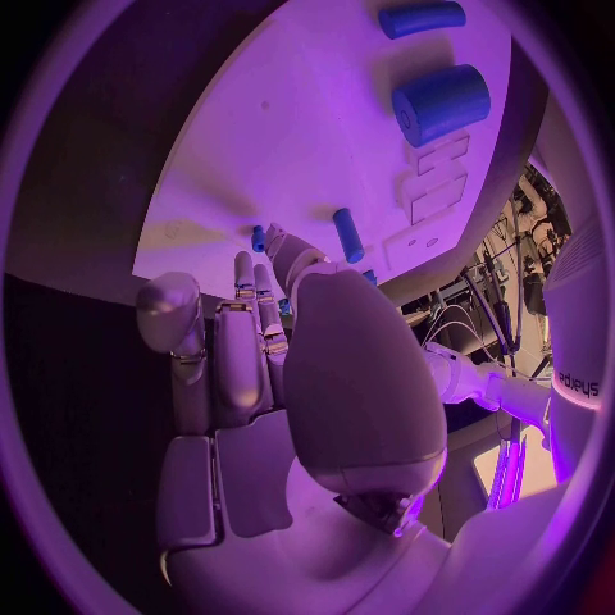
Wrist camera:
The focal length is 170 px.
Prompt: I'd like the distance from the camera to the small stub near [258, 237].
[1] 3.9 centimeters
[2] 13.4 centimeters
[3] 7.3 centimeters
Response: [2]

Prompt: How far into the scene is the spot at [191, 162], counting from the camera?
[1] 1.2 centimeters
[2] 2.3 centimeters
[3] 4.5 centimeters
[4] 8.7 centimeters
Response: [4]

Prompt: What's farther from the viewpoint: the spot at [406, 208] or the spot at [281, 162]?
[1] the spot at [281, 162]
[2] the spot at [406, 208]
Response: [2]

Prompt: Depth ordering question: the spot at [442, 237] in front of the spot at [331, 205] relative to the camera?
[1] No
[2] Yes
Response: [1]

